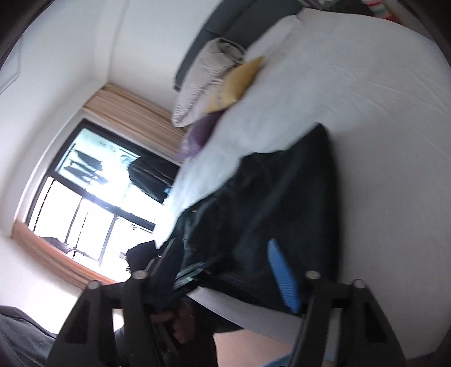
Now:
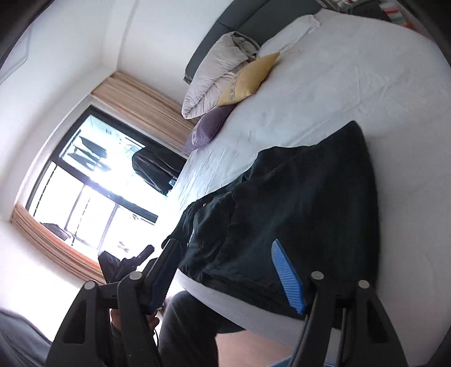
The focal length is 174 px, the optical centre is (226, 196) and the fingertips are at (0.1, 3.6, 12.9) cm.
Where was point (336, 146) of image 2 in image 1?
[303, 150]
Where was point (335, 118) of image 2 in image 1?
[308, 120]
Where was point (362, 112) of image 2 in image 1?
[333, 111]
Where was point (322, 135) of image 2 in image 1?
[295, 138]
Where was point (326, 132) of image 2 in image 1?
[298, 136]
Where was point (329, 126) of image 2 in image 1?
[302, 129]
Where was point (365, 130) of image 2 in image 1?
[333, 130]
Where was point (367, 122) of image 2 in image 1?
[337, 121]
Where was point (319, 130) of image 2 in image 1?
[295, 133]
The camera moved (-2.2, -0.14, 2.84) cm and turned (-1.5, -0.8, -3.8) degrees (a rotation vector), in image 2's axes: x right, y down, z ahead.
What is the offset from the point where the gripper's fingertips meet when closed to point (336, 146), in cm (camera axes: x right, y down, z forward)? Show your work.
Same point in image 1: (303, 150)
Lens distortion: too large to triangulate
Estimated depth ≈ 17.9 cm
Right of the camera ≈ 13.7 cm
Down from the camera ≈ -6.3 cm
Offset = (right, down, depth) - fingertips = (13.7, -6.3, 17.9) - (0.1, 3.6, 12.9) = (13.6, -9.9, 5.0) cm
Between the fingers? no
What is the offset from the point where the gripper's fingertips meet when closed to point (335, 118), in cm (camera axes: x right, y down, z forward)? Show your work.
Same point in image 1: (308, 120)
Lens distortion: too large to triangulate
Estimated depth ≈ 22.9 cm
Right of the camera ≈ 18.2 cm
Down from the camera ≈ -13.1 cm
Offset = (right, down, depth) - fingertips = (18.2, -13.1, 22.9) - (0.1, 3.6, 12.9) = (18.1, -16.7, 10.0) cm
Between the fingers? no
